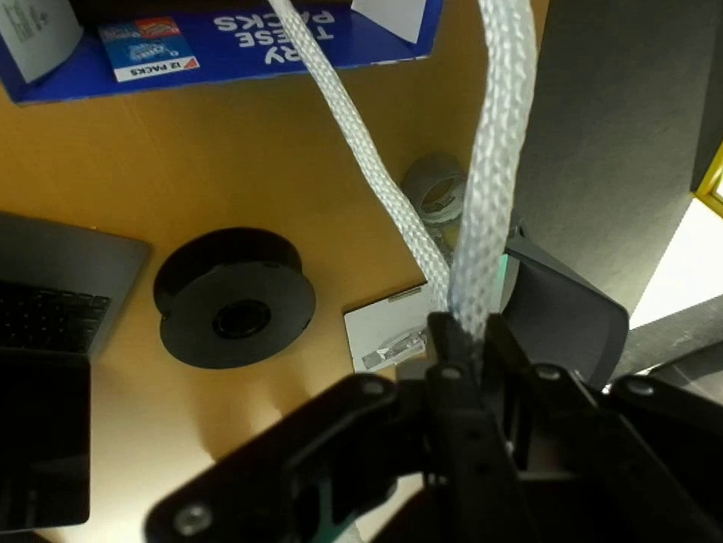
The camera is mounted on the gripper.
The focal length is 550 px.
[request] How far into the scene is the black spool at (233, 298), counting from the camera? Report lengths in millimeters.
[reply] Depth: 673 mm.
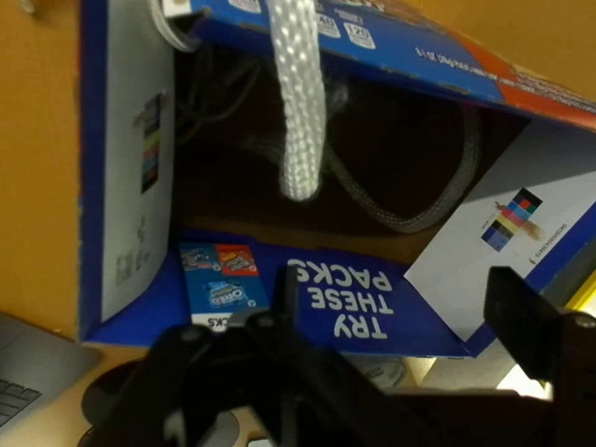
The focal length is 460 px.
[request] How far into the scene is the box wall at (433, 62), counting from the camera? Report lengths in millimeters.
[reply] Depth: 174 mm.
